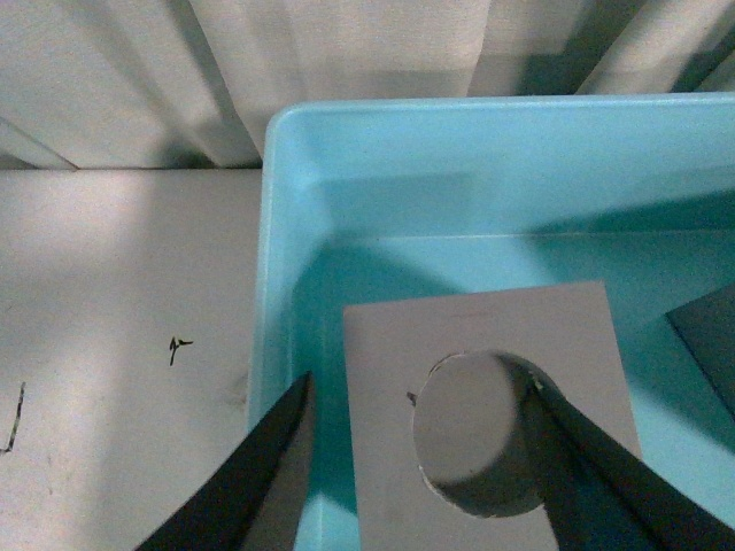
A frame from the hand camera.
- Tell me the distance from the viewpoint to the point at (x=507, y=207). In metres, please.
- 0.234 metres
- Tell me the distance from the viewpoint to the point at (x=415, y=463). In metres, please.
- 0.148 metres
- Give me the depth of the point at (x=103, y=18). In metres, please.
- 0.170 metres
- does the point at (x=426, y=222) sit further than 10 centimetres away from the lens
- yes
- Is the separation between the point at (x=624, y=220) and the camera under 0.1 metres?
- no
